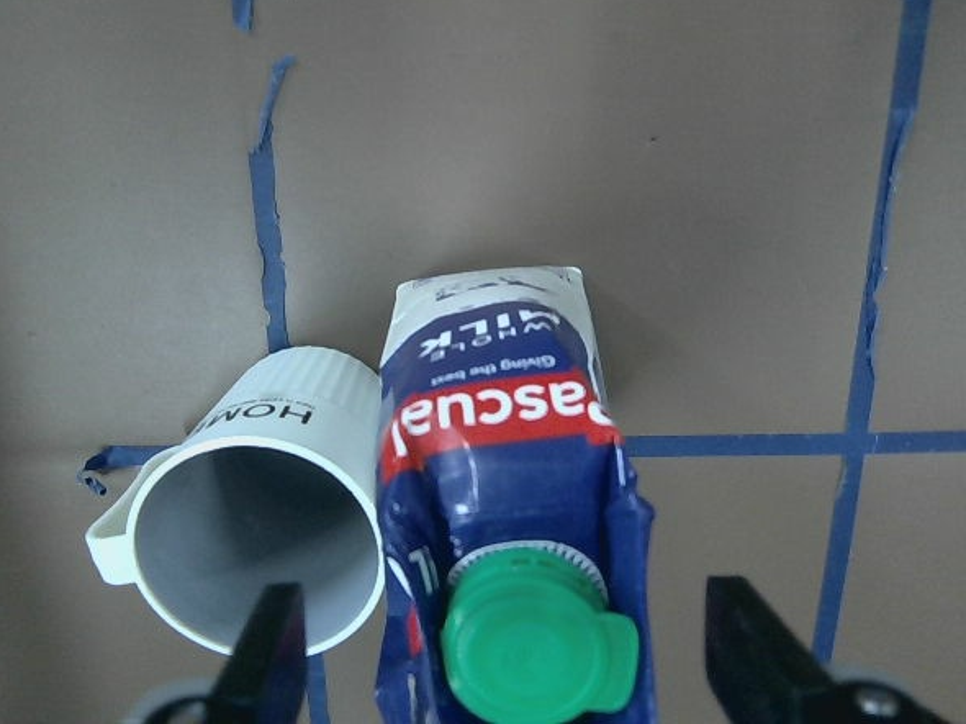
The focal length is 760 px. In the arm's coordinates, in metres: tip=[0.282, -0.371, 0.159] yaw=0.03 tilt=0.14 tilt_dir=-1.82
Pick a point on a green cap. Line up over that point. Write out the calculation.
Green cap: pixel (534, 649)
Going straight down, the gripper lands at: (502, 606)
Error right in the picture ~ 0.005 m
Error up in the picture ~ 0.007 m (measured in the arm's xy plane; from this camera angle, the point appears below the landing spot)
Picture right, in the arm's axes = (cos(yaw), sin(yaw)) = (cos(0.03), sin(0.03)) = (1.000, 0.030)
Picture up, in the arm's axes = (-sin(yaw), cos(yaw)) = (-0.030, 1.000)
Move = error right * picture right + error up * picture up = 0.005 * (1.000, 0.030) + 0.007 * (-0.030, 1.000) = (0.005, 0.007) m
Goal = tip + move = (0.282, -0.371) + (0.005, 0.007) = (0.287, -0.364) m
Distance to move = sqrt(0.005**2 + 0.007**2) = 0.009 m
Lined up to begin with (within 0.02 m)? 0.009 < 0.02, so yes
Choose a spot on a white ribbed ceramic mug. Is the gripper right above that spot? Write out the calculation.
White ribbed ceramic mug: pixel (257, 502)
Going straight down, the gripper lands at: (502, 606)
Error right in the picture ~ -0.096 m
Error up in the picture ~ -0.045 m (measured in the arm's xy plane; from this camera angle, the point appears above the landing spot)
Picture right, in the arm's axes = (cos(yaw), sin(yaw)) = (cos(0.03), sin(0.03)) = (1.000, 0.030)
Picture up, in the arm's axes = (-sin(yaw), cos(yaw)) = (-0.030, 1.000)
Move = error right * picture right + error up * picture up = -0.096 * (1.000, 0.030) + (-0.045) * (-0.030, 1.000) = (-0.095, -0.048) m
Goal = tip + move = (0.282, -0.371) + (-0.095, -0.048) = (0.187, -0.419) m
Distance to move = sqrt((-0.095)**2 + (-0.048)**2) = 0.106 m
Lined up (within 0.02 m)? 0.106 >= 0.02, so no
